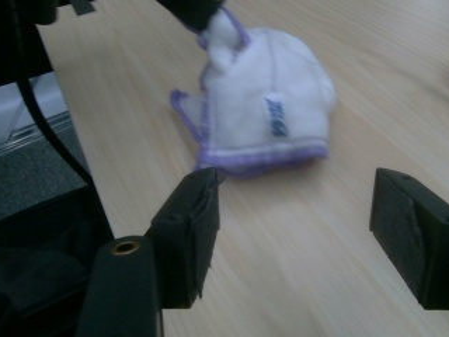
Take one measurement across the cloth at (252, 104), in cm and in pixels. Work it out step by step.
Real size ≈ 8.4 cm
Edges: (201, 84), (327, 134)
Size in the image = sqrt((327 - 201)^2 + (134 - 84)^2) = 136 px
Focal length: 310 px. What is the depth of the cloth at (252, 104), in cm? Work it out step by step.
Distance = focal length * real size / size in the image = 310 * 8.4 / 136 = 19.1 cm
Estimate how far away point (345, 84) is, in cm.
26.1
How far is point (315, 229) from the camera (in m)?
0.178
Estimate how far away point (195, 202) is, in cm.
7.8
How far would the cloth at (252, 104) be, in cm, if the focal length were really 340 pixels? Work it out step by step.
Distance = focal length * real size / size in the image = 340 * 8.4 / 136 = 21.0 cm
